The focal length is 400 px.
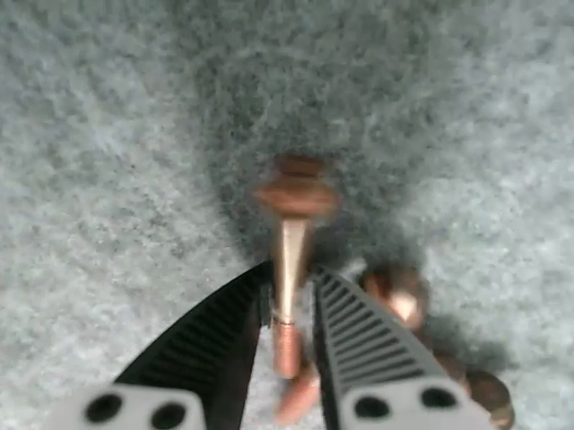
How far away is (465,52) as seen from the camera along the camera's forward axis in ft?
0.298

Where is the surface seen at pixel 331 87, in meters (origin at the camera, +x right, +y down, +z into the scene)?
(0.011, -0.030, 0.096)

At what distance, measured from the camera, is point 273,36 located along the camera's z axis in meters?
0.092

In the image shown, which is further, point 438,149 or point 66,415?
point 438,149

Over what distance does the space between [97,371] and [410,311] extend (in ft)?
0.351

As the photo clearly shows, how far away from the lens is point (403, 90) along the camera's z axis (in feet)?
0.313

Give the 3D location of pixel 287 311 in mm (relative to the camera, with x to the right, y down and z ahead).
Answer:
(0, 29, 120)

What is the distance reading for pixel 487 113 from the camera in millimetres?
96

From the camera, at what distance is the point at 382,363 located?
0.288ft

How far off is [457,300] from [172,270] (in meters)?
0.085

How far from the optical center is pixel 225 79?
3.79 inches

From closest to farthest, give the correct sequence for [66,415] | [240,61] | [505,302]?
[66,415]
[240,61]
[505,302]

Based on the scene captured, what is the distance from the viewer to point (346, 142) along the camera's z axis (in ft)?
0.333

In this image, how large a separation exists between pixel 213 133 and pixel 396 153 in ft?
0.152

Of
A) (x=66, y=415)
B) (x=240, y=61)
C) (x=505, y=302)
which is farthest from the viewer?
(x=505, y=302)

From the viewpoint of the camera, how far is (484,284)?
117mm

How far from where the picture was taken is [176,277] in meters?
0.121

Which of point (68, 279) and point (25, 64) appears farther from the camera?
point (68, 279)

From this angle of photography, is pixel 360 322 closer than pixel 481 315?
Yes

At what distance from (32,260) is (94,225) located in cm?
2.5

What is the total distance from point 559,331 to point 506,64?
0.267ft

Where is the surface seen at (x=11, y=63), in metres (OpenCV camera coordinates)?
(-0.066, -0.036, 0.096)
